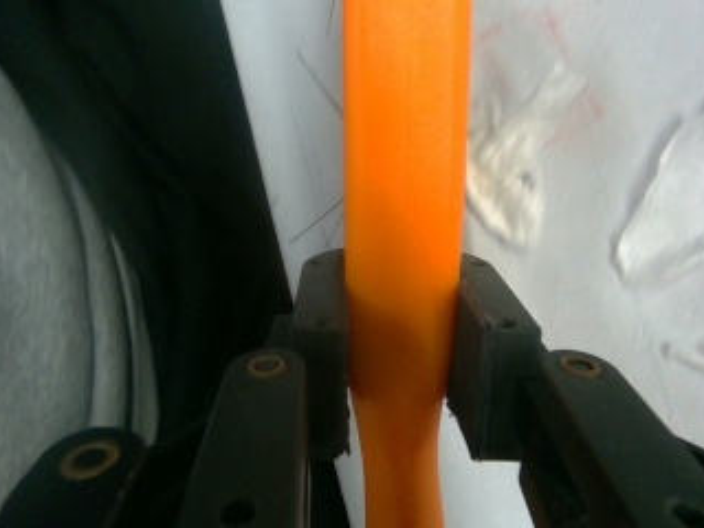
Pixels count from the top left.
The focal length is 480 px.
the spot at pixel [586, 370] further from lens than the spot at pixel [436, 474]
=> No
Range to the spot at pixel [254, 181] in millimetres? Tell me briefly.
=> It's about 174 mm away.
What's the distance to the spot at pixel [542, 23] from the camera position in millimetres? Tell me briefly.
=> 158 mm.
